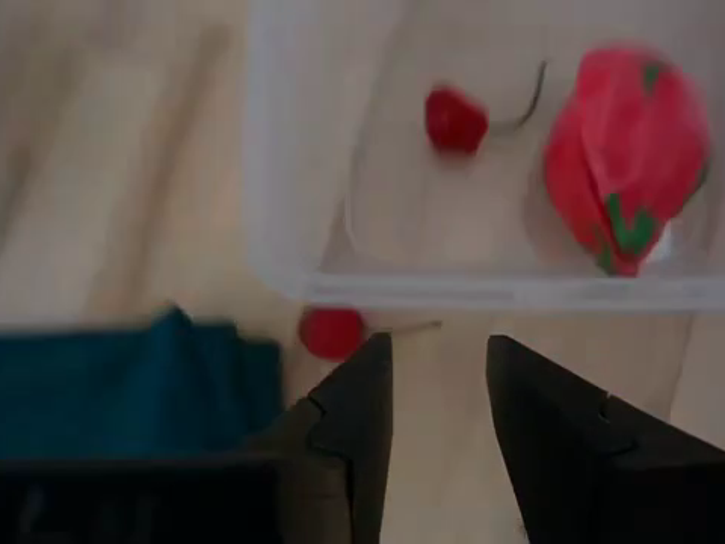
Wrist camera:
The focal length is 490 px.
1. Guess how far the loose cherry at [333, 328] is from the lens. A rough figure will do. Reply in plain English.
Its depth is about 7 inches.
2. Let me know the depth of the point at [82, 274]. A rough figure will do. Reply in plain English.
Looks like 8 inches.
3. If I drew a straight line from the loose cherry at [333, 328] to the point at [82, 274], how long would it be? A rough figure will do. Reply in plain English.
The distance is about 4 inches.
4. Give me the range from the camera to the small cherry at [455, 117]. A rough figure will do. Reply in plain English.
7 inches.
5. I need to know: is the point at [567, 466] nearer the camera than the point at [55, 383] is? Reply YES or NO.
YES
6. Tell me how far into the scene the point at [162, 429] sits, measured from the camera. A rough figure will do. Reply in plain English.
Close to 7 inches.
7. what depth is the point at [375, 369] at
A rough figure will do. Reply in plain English.
3 inches.
8. How far off is the point at [162, 429] from the small cherry at [455, 117]? A rough figure will do. Reply in plain English.
Close to 6 inches.
